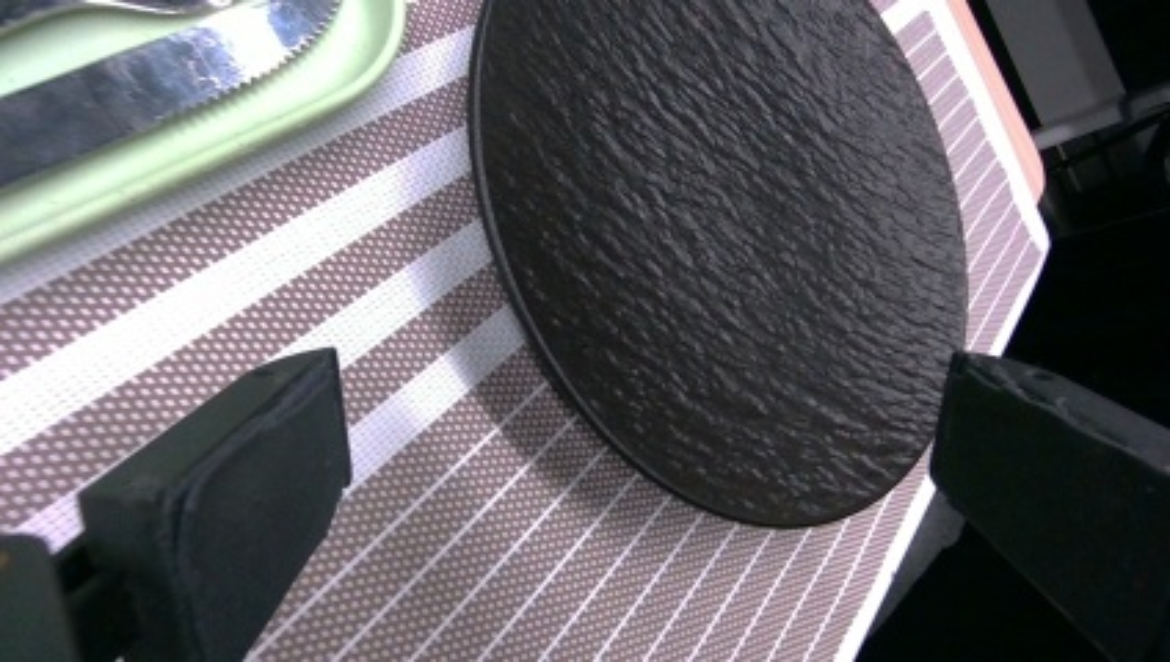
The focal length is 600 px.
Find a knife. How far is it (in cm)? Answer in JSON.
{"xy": [111, 100], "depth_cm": 11.5}
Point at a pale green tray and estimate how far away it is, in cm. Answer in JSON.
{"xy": [53, 202], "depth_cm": 10.8}
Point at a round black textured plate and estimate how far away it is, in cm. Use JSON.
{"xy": [713, 175], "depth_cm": 19.6}
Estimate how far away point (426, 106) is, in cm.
15.6
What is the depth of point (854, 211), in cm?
22.8
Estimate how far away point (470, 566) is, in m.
0.143
